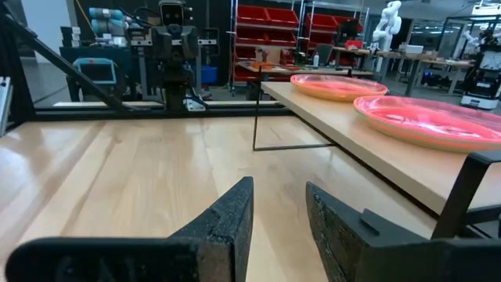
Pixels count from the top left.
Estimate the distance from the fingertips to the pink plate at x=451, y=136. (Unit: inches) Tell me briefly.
Roughly 7.2 inches.

